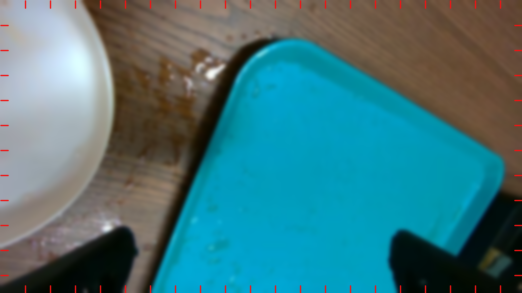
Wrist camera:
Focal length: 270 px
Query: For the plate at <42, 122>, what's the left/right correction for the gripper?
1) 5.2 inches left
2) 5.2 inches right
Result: 1
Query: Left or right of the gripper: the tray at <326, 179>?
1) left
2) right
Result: 2
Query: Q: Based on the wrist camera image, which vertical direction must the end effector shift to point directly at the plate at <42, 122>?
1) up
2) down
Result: 1
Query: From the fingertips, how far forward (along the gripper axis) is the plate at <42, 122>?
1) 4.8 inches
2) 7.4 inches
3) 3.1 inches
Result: 3
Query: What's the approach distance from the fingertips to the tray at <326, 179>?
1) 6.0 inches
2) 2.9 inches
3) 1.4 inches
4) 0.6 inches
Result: 1
